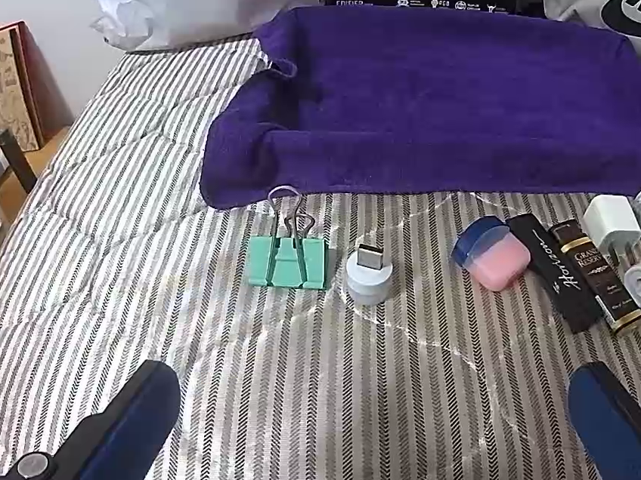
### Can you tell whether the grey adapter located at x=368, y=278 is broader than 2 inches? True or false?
false

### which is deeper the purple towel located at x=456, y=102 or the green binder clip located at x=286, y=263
purple towel

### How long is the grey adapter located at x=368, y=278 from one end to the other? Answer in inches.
1.3

